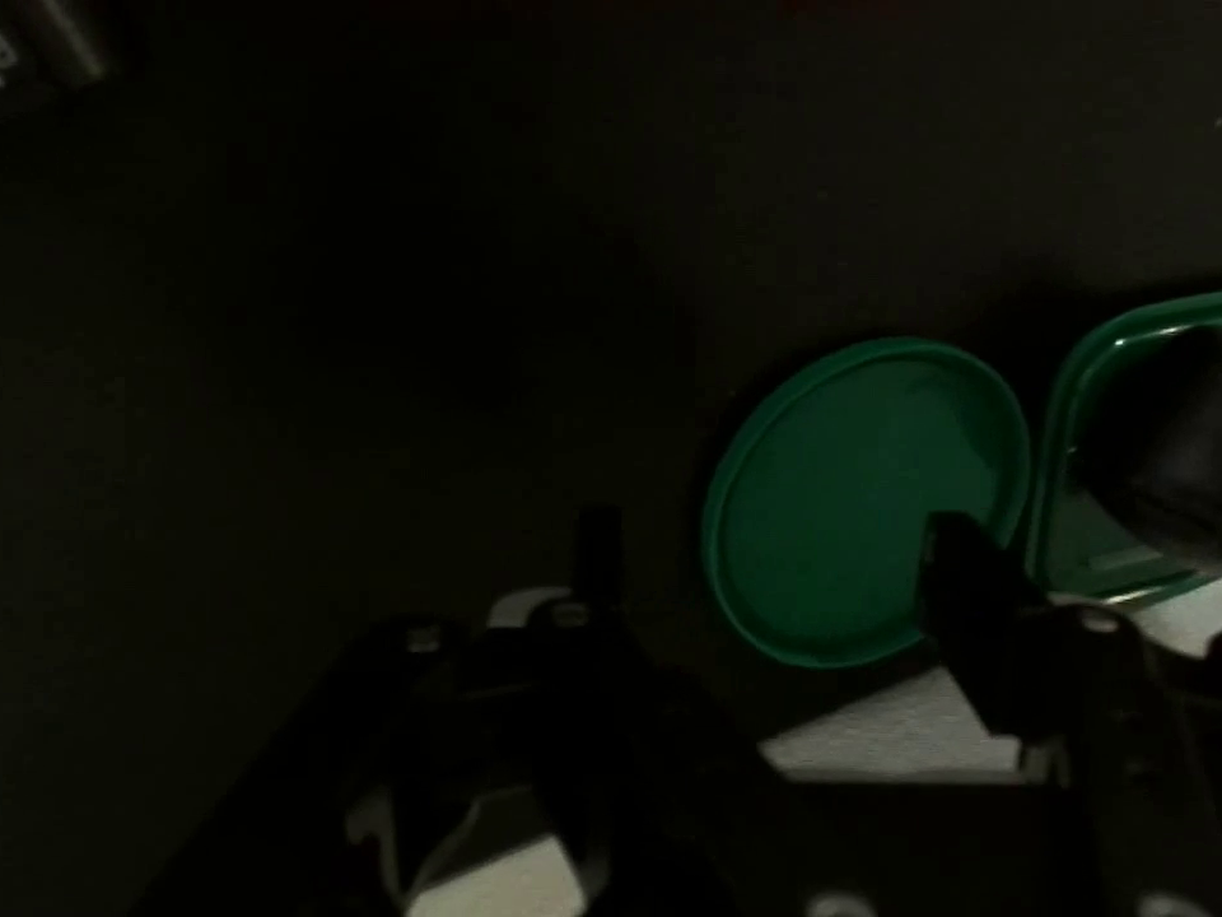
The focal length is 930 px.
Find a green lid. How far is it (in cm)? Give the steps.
Position in the image: (884, 441)
Endpoints: (739, 632), (981, 363)
Apparent size = √((981 - 739)² + (632 - 363)²) = 362 px
Actual size ≈ 8.3 cm
Depth = focal length × actual size / apparent size = 930 × 8.3 / 362 = 21.3 cm
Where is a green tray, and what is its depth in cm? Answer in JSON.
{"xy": [1087, 558], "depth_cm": 24.4}
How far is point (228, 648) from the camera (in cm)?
19.2
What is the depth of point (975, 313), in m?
0.212
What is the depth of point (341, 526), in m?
0.188
